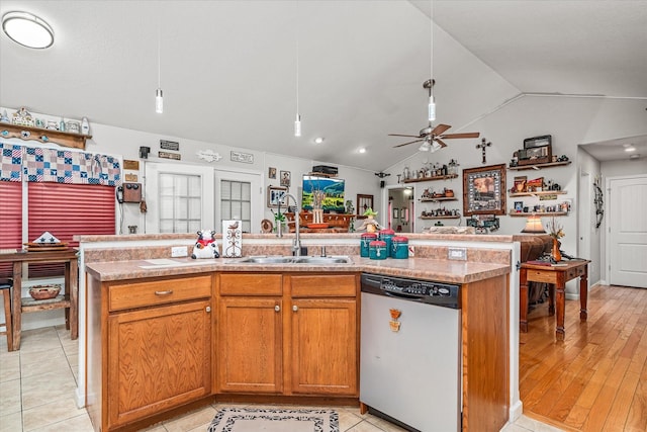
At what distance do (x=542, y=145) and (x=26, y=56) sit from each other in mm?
6845

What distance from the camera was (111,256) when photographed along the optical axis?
86.4 inches

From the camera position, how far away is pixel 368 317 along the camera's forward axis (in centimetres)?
197

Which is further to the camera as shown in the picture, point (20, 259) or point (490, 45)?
point (490, 45)

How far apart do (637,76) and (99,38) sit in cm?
568

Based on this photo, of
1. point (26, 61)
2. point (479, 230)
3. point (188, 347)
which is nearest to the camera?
point (188, 347)

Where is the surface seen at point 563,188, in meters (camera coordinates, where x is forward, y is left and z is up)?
(5.53, -3.90, 0.44)

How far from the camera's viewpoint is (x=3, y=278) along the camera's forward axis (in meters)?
3.41

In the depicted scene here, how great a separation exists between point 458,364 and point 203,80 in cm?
381

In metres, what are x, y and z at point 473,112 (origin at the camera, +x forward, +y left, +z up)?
(6.36, -2.80, 1.93)

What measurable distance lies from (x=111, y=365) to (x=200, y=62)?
3.07 meters

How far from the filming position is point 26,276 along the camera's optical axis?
3834 mm

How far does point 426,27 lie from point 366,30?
75cm

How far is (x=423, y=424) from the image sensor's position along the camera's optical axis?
1.74 m

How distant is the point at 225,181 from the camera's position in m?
5.38

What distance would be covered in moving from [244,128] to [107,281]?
12.3 feet

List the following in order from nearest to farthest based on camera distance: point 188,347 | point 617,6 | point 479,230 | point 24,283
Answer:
point 188,347 → point 617,6 → point 24,283 → point 479,230

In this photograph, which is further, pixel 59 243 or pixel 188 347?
pixel 59 243

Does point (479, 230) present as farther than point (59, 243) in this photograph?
Yes

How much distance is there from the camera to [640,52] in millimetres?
3238

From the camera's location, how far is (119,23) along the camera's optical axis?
9.87 ft

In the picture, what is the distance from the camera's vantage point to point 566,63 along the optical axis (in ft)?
13.3

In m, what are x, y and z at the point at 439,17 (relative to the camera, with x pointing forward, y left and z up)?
(3.74, -1.27, 2.17)
